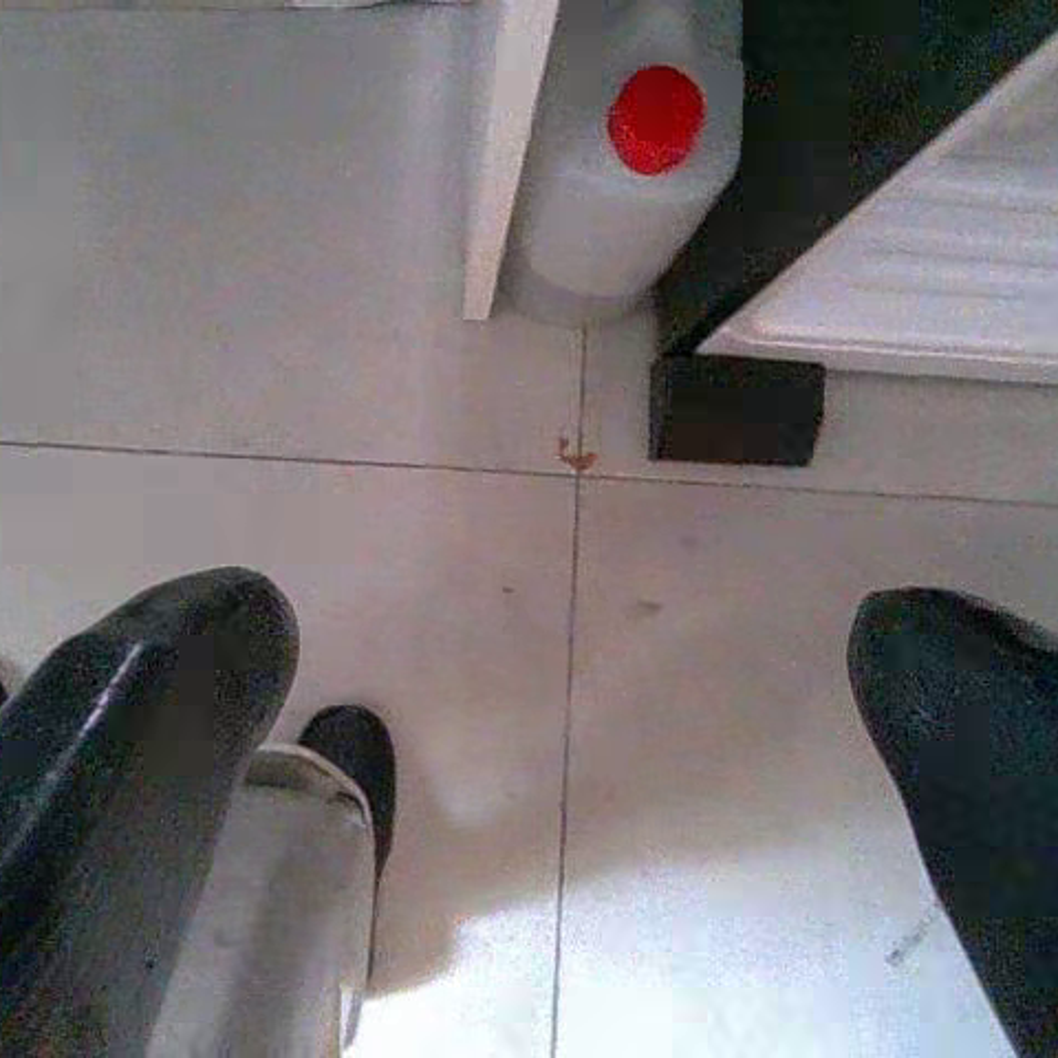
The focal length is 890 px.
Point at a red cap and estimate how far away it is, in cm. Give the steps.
Location: (629, 155)
Endpoints: (616, 100), (696, 141)
Size in the image = √((696 − 616)² + (141 − 100)²) = 90 px
True size ≈ 4.3 cm
Depth = focal length × true size ÷ size in the image = 890 × 4.3 ÷ 90 = 42.5 cm
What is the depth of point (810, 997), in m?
0.62
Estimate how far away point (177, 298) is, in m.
0.60
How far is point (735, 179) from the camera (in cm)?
44.1
